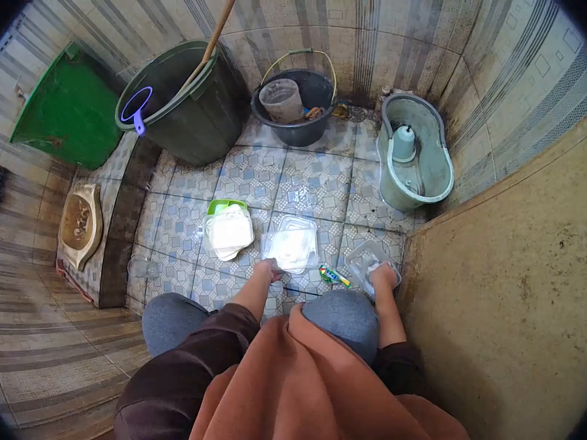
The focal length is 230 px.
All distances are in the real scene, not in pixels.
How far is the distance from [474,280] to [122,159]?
1.209 metres

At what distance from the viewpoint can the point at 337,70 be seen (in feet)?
2.188

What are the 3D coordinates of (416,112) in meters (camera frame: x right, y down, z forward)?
(0.441, -0.391, 0.657)

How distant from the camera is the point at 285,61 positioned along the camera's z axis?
67.4 cm

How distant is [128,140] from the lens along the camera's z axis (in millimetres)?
779

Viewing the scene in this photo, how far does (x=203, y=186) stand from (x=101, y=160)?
609 mm

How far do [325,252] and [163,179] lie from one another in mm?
787

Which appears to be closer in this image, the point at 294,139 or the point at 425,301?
the point at 425,301

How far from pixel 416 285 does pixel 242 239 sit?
515 millimetres

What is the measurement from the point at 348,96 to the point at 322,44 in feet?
0.896

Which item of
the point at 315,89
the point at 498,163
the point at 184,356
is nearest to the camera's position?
the point at 184,356

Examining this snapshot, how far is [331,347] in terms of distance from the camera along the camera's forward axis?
0.926 feet

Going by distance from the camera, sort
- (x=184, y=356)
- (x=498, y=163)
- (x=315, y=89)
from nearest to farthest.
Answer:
(x=184, y=356) → (x=498, y=163) → (x=315, y=89)

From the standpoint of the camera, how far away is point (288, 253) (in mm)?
707

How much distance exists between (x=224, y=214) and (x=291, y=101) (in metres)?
0.437

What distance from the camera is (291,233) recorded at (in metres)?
0.701

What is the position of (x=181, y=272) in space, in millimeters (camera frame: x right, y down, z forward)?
(-442, 207, 798)

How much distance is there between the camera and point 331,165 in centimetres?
79.9

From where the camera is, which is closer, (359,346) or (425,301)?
(359,346)

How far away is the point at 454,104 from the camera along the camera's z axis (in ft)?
1.688

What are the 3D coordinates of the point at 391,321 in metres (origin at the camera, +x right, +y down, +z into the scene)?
(0.210, 0.216, 0.414)

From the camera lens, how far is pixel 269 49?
0.616 m
